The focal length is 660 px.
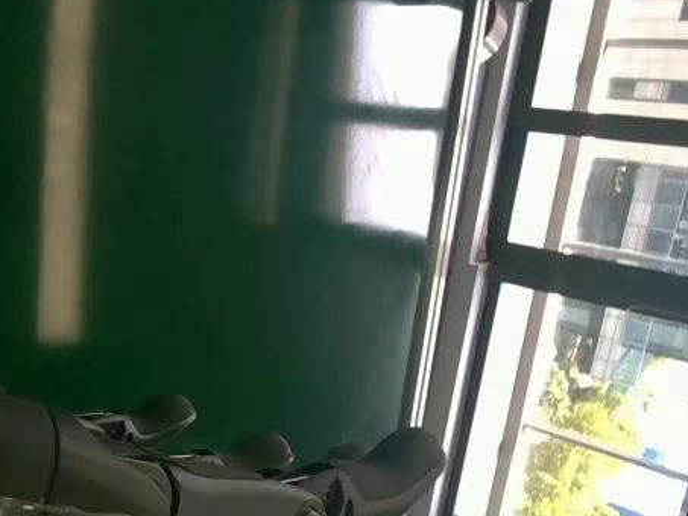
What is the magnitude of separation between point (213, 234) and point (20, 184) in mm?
142

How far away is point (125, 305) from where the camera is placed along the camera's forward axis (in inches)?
14.51

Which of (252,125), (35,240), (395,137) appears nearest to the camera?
(35,240)

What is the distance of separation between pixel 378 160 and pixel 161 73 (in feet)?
0.859

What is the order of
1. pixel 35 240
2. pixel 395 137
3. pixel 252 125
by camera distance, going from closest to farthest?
pixel 35 240 < pixel 252 125 < pixel 395 137

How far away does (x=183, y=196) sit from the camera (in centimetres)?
39.2

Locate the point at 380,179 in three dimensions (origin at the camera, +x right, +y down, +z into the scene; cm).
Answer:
(3.1, -7.0, 59.7)

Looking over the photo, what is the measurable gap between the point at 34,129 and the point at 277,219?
20.7 cm

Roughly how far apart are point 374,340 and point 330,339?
8.4 centimetres

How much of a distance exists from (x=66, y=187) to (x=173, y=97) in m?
0.087

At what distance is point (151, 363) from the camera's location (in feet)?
1.299

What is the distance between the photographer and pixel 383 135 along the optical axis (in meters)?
0.585

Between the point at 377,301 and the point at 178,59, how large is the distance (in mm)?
336

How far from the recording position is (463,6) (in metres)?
0.673

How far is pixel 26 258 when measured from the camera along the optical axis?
1.015 feet

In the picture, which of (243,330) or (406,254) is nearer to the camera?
(243,330)

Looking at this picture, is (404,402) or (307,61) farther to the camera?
(404,402)

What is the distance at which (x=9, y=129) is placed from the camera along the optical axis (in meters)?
0.290

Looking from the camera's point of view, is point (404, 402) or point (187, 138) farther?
point (404, 402)

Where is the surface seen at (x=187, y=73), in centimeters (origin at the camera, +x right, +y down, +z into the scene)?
(-9.2, -10.7, 37.7)

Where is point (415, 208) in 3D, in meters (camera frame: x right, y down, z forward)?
(0.069, -0.049, 0.668)

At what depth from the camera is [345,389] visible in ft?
2.027

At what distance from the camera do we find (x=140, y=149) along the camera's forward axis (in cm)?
35.8
